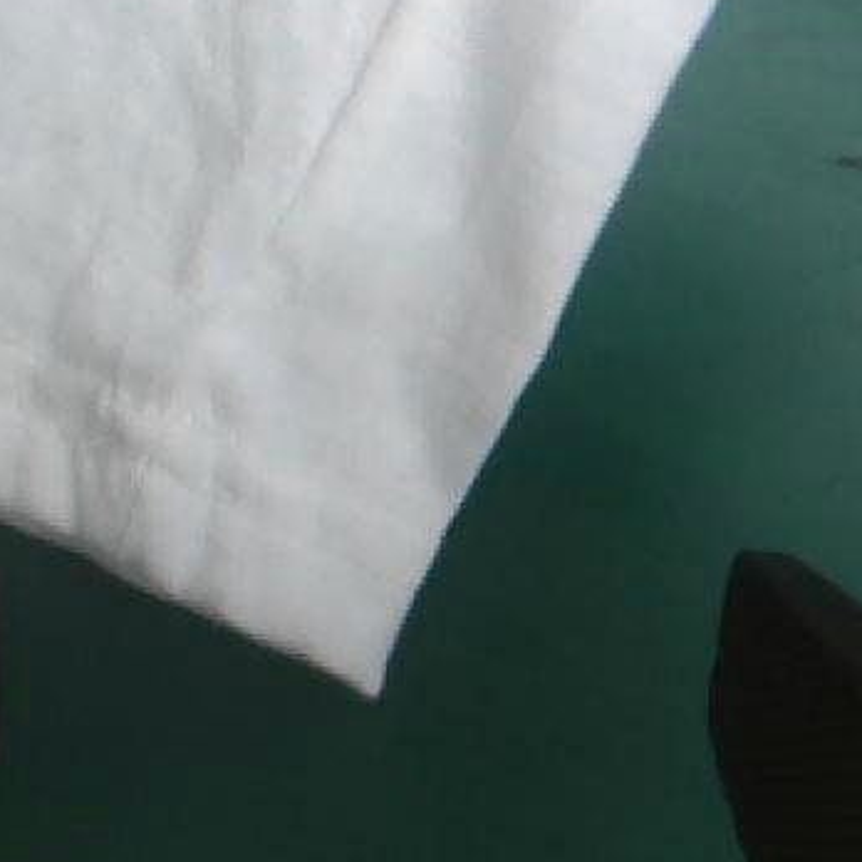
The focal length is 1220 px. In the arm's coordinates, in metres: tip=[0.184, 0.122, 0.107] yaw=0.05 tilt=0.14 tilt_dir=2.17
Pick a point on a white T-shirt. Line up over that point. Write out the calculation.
White T-shirt: pixel (125, 157)
Going straight down, the gripper lands at: (371, 516)
Error right in the picture ≈ -0.030 m
Error up in the picture ≈ 0.044 m
Picture right, in the arm's axes = (cos(yaw), sin(yaw)) = (cos(0.05), sin(0.05)) = (0.999, 0.050)
Picture up, in the arm's axes = (-sin(yaw), cos(yaw)) = (-0.050, 0.999)
Move = error right · picture right + error up · picture up = -0.030 · (0.999, 0.050) + 0.044 · (-0.050, 0.999) = (-0.032, 0.042) m
New position = tip + move = (0.184, 0.122) + (-0.032, 0.042) = (0.152, 0.164) m
Length of the move = √((-0.032)² + 0.042²) = 0.053 m
Lined up before moving (within 0.02 m)? 0.053 ≥ 0.02, so no
